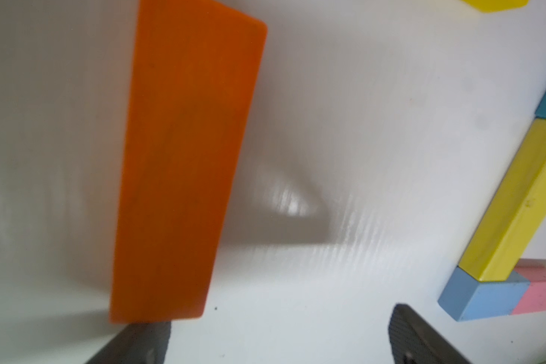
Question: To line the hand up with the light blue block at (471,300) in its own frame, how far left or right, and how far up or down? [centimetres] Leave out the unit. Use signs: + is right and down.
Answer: (11.4, 4.2)

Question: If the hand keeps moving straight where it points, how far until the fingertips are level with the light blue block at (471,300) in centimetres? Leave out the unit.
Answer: 4.0

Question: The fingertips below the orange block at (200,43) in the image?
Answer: yes

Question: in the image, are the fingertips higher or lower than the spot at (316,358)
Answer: higher

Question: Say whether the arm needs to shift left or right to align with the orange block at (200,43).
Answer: left

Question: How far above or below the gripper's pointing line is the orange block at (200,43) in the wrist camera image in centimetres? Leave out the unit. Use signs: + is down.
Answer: -8.8

